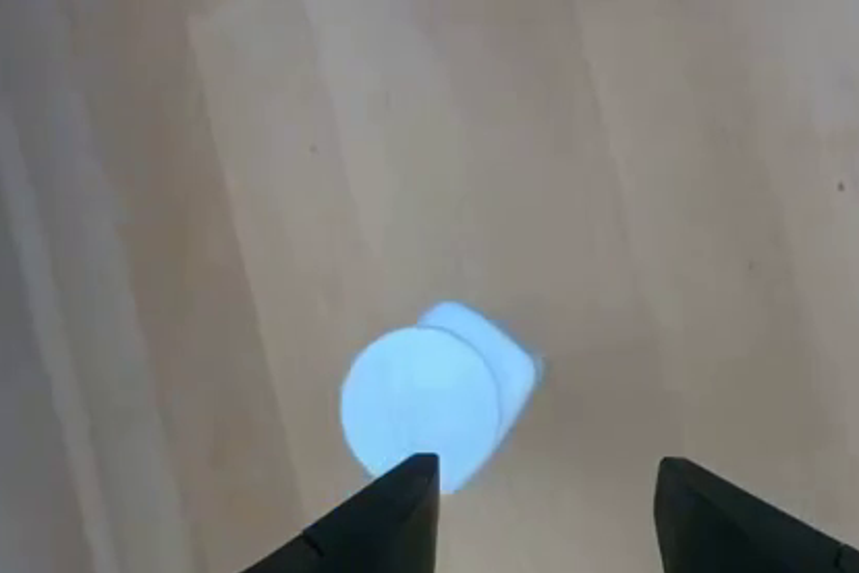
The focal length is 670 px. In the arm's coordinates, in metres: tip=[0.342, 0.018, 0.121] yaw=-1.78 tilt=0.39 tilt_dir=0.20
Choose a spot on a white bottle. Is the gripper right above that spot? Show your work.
White bottle: at (434, 397)
Going straight down, the gripper lands at: (580, 428)
Error right in the image ≈ -0.032 m
Error up in the image ≈ 0.014 m
Image right, in the arm's axes = (cos(yaw), sin(yaw)) = (cos(-1.78), sin(-1.78)) = (-0.208, -0.978)
Image up, in the arm's axes = (-sin(yaw), cos(yaw)) = (0.978, -0.208)
Move = error right × image right + error up × image up = -0.032 × (-0.208, -0.978) + 0.014 × (0.978, -0.208) = (0.020, 0.028) m
New position = tip + move = (0.342, 0.018) + (0.020, 0.028) = (0.362, 0.046) m
Length of the move = √(0.020² + 0.028²) = 0.034 m
Lined up (within 0.02 m)? 0.034 ≥ 0.02, so no
